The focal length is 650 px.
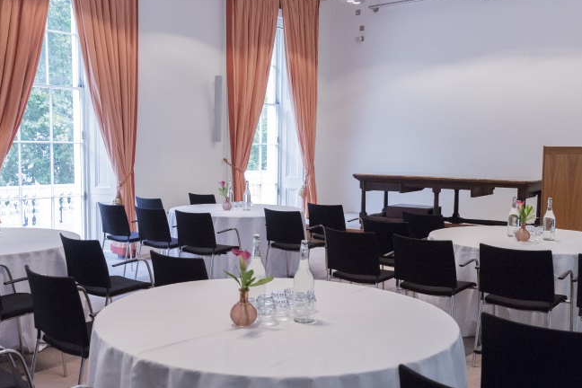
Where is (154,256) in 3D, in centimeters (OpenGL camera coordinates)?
(-78, -36, -366)

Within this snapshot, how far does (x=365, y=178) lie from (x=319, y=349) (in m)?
7.34

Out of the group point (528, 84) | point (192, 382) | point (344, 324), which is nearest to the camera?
point (192, 382)

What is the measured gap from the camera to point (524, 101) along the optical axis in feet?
32.7

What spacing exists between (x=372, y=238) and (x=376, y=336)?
8.26ft

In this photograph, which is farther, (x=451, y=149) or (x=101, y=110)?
(x=451, y=149)

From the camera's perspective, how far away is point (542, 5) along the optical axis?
9.73 meters

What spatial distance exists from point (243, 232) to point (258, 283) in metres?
3.96

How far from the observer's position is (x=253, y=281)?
2602mm

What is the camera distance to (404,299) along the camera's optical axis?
3066 millimetres

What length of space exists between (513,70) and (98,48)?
6100 mm

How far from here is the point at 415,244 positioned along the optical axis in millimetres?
4596

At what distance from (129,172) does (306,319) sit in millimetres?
5596

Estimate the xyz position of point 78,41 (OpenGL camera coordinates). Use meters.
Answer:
(-2.46, 1.77, -7.39)

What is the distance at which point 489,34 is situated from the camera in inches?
401

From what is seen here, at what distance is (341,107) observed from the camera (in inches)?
460

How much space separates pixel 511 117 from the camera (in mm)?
10066

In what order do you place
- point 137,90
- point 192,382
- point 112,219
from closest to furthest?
point 192,382 → point 112,219 → point 137,90

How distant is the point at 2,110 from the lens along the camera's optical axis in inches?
249

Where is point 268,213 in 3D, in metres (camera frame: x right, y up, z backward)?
(-0.23, -0.19, -6.40)

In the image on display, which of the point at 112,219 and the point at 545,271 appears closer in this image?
the point at 545,271

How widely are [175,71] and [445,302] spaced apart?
493 centimetres

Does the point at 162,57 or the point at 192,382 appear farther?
the point at 162,57
